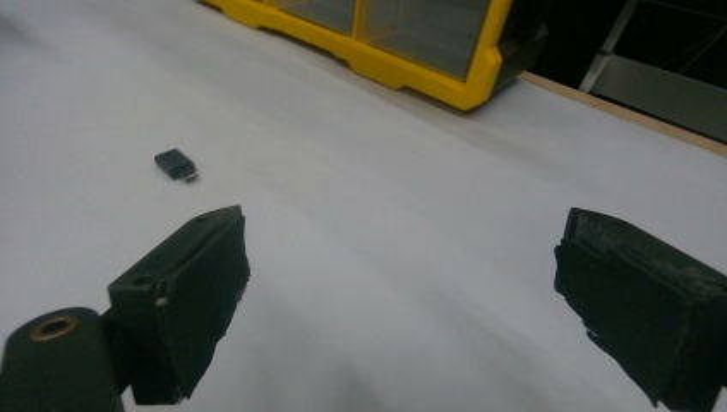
Q1. Of the two, pixel (539, 95) and pixel (105, 232), which one is farther back?
a) pixel (539, 95)
b) pixel (105, 232)
A1. a

Q2. Of the two, pixel (230, 282) and pixel (78, 163), which one is farther back?
a) pixel (230, 282)
b) pixel (78, 163)
A2. b

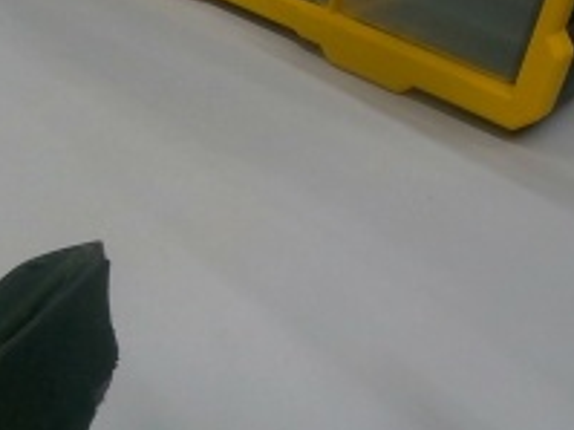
Q3. Of the two, pixel (431, 264) and pixel (454, 56), which one is farther back?
a) pixel (431, 264)
b) pixel (454, 56)
A3. b

Q4. Of the two, pixel (56, 316) and pixel (431, 316), which one is farther back?
a) pixel (431, 316)
b) pixel (56, 316)
A4. a

